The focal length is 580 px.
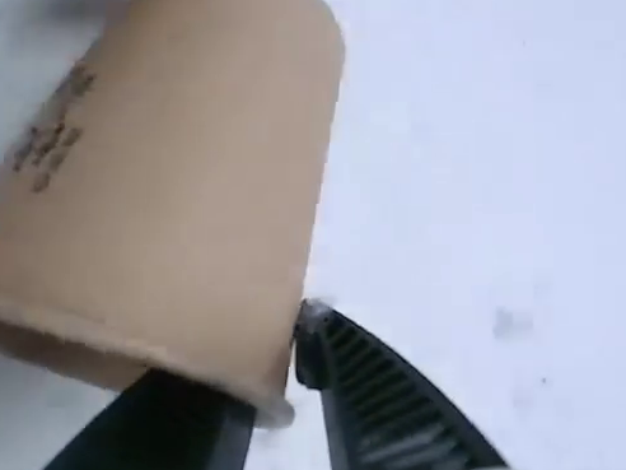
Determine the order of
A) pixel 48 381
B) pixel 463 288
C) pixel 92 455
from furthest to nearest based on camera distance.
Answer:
1. pixel 463 288
2. pixel 48 381
3. pixel 92 455

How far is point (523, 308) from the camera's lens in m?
0.21

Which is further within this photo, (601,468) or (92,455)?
(601,468)

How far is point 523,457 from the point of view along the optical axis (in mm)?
206

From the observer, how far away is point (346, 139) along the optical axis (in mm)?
187

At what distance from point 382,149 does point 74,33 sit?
0.322ft

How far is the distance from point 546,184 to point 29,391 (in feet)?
0.60

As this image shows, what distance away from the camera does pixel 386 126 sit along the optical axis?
0.634ft

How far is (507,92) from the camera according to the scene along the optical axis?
21.5 cm

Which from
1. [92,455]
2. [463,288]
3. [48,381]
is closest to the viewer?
[92,455]

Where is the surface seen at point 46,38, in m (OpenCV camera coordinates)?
(-0.070, -0.052, 0.152)

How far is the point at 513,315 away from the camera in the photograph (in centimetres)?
20.8

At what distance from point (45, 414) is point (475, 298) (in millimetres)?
138

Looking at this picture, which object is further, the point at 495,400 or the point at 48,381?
the point at 495,400

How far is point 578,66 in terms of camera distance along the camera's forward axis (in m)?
0.23

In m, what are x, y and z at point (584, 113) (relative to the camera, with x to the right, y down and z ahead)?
(0.106, -0.047, 0.230)

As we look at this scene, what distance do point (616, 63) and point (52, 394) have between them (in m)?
0.24

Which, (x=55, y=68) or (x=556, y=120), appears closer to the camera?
(x=55, y=68)

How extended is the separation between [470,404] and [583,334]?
5.7 cm

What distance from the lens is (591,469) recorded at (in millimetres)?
217

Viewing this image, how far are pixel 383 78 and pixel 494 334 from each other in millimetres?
96

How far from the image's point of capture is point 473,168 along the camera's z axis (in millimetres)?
206

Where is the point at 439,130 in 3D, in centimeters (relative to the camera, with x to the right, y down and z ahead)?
(4.4, -3.6, 20.2)
